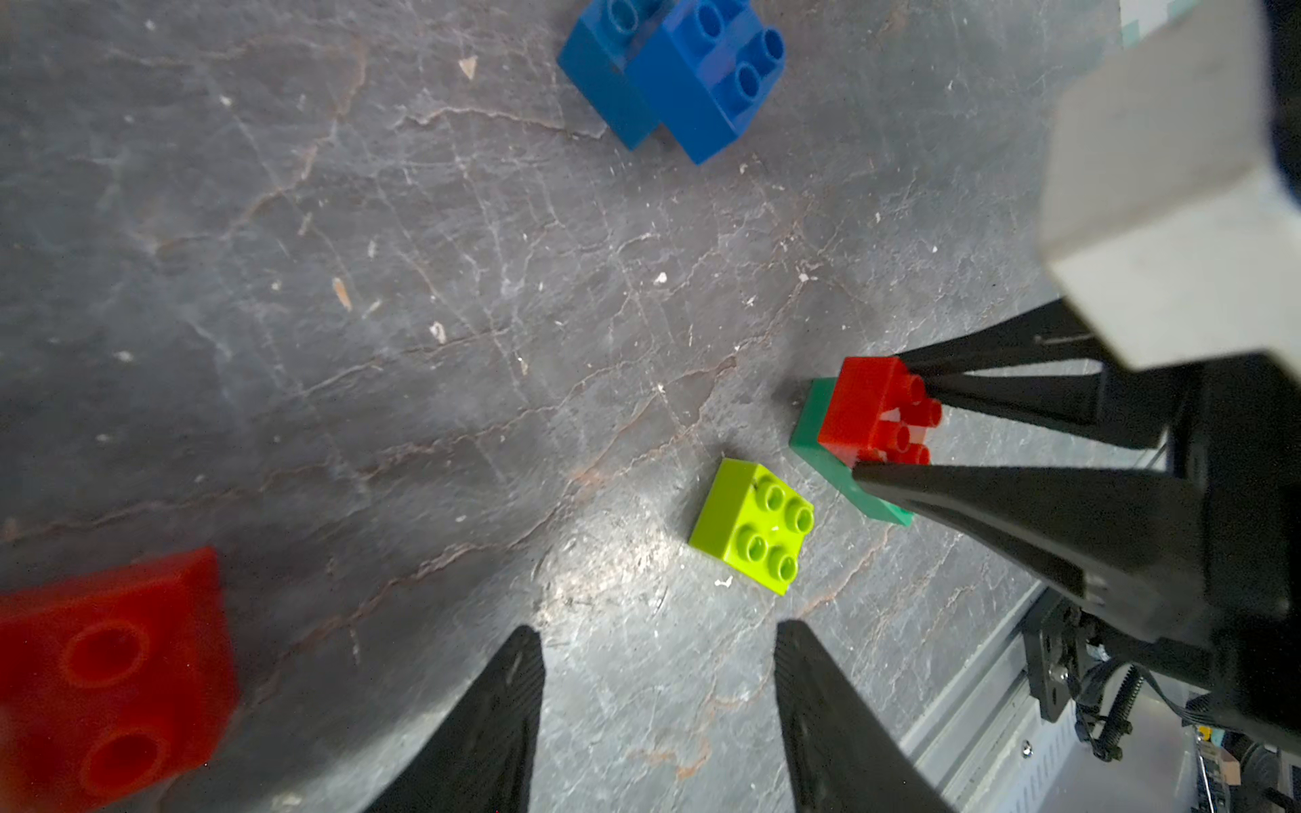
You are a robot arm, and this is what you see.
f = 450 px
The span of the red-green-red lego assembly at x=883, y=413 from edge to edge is 1.4 inches.
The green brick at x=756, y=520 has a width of 1.4 inches.
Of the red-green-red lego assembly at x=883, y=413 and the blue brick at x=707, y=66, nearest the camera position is the blue brick.
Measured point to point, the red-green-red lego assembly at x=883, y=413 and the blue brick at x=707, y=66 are 4.5 inches apart.
